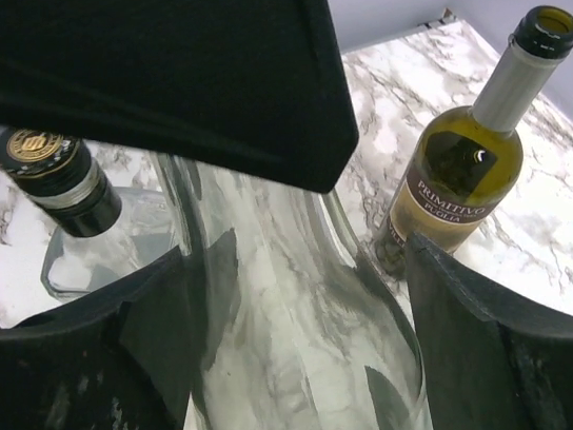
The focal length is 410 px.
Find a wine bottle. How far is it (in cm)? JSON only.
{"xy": [466, 162], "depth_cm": 27.2}
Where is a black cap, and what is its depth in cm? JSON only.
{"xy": [548, 33], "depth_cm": 19.7}
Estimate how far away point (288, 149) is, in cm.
6.3
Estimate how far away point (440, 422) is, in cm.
9.8
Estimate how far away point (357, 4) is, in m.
0.60
